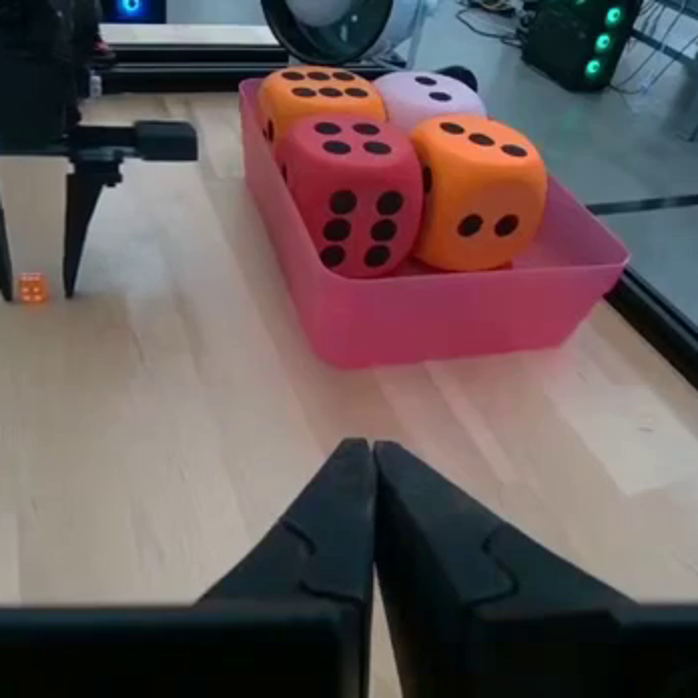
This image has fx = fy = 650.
Does the red die @ (347, 157) measure less than 0.2 m from side to side? (yes/no)
yes
Measure the red die @ (347, 157) to the orange die @ (307, 89), straight line. Give it in metres. Leave out the unit.
0.097
In the actual world, the pink tray @ (420, 313) is how far from the pale pink die @ (424, 97) in metres? Leave out the unit.
0.193
Which lies at a shorter distance from the camera: the pink tray or the orange die @ (307, 89)?
pink tray
Could you estimate how far the red die @ (347, 157) is from the camera in metres? Leave out the unit.
0.374
